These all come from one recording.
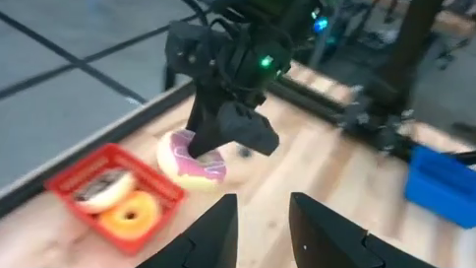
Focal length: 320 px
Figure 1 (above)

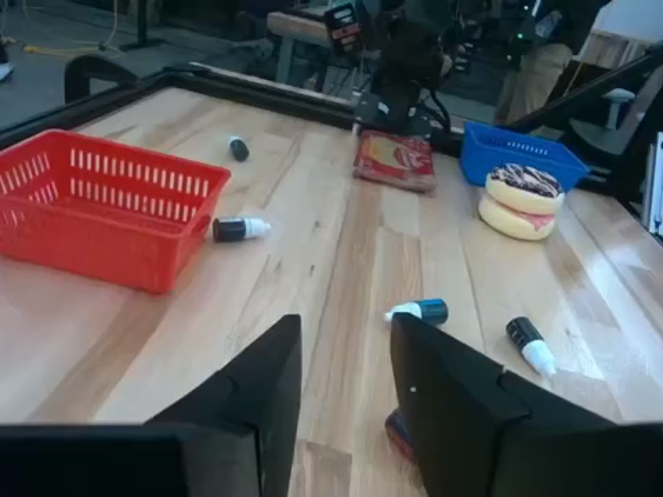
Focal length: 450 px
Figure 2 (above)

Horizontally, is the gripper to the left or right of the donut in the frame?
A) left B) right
A)
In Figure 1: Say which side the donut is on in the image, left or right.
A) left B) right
A)
